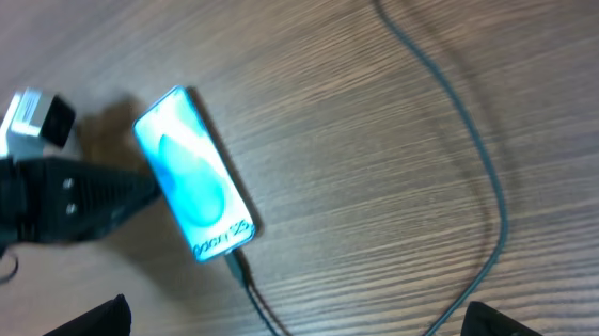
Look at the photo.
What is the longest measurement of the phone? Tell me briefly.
About 14.7 cm.
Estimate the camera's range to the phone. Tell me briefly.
About 29.9 cm.
